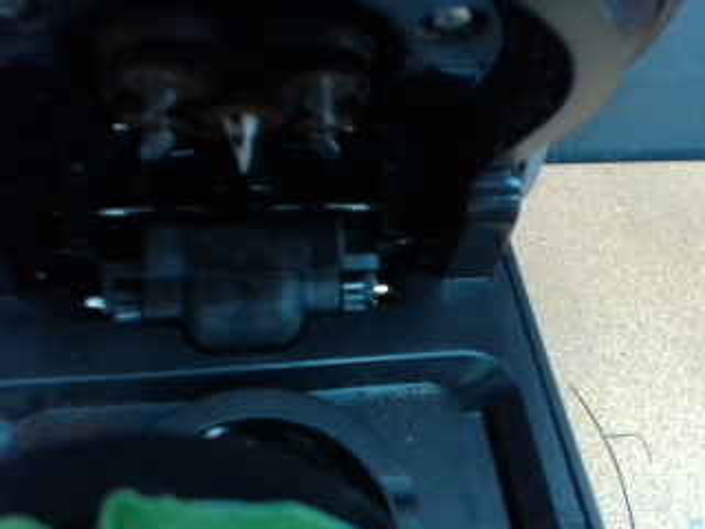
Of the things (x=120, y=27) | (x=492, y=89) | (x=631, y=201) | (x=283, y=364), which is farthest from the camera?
(x=631, y=201)

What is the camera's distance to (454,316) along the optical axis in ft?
0.457

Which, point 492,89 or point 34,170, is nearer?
point 492,89

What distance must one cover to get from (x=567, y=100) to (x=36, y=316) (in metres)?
0.100

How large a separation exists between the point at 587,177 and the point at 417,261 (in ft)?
1.449

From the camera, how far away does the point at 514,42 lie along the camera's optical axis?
81mm

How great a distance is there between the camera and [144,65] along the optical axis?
0.075m

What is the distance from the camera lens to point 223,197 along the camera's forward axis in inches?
5.29

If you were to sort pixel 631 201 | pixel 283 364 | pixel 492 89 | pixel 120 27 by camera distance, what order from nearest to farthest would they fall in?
1. pixel 120 27
2. pixel 492 89
3. pixel 283 364
4. pixel 631 201

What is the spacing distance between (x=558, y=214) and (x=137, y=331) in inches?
17.60

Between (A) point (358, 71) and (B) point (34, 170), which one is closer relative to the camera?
(A) point (358, 71)

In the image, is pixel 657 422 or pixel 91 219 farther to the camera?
pixel 657 422

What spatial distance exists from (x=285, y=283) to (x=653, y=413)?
1.252 feet

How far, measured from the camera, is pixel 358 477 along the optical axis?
4.78 inches

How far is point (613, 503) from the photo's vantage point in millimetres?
401

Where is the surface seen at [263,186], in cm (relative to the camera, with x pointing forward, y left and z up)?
(13.5, 2.0, 1.6)

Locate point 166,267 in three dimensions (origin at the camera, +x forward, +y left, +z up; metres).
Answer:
(0.102, 0.030, -0.001)

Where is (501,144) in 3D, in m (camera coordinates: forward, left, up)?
(0.107, -0.022, 0.019)

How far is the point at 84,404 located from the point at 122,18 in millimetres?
79

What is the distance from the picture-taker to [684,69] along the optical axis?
0.536m

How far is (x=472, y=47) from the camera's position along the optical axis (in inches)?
3.35

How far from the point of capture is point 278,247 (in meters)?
0.107

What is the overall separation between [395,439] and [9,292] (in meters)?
0.078
